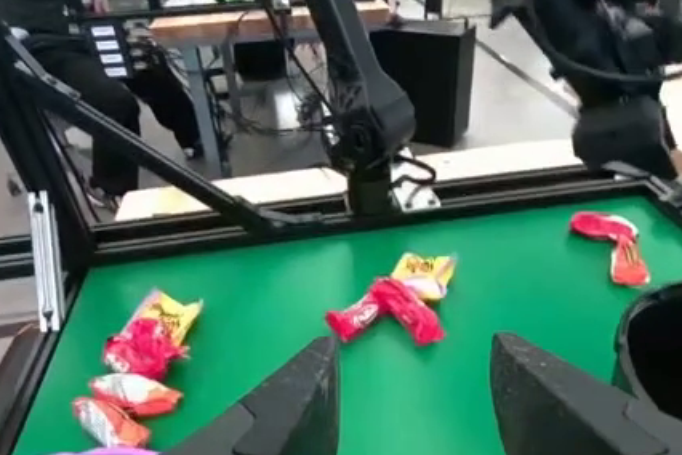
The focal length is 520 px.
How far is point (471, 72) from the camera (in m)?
2.602
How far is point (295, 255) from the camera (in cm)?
62.3
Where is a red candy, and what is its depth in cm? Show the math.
Location: (397, 297)
Edges: (377, 280), (437, 340)
Size in pixels = sqrt((437 - 377)^2 + (340 - 280)^2) = 85 px
Real size ≈ 8.6 cm
Depth = focal length * real size / size in pixels = 520 * 8.6 / 85 = 52.6 cm
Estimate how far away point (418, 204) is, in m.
0.665
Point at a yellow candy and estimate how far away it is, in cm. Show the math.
Location: (421, 273)
Edges: (391, 275), (450, 279)
Size in pixels = sqrt((450 - 391)^2 + (279 - 275)^2) = 59 px
Real size ≈ 6.3 cm
Depth = focal length * real size / size in pixels = 520 * 6.3 / 59 = 55.5 cm
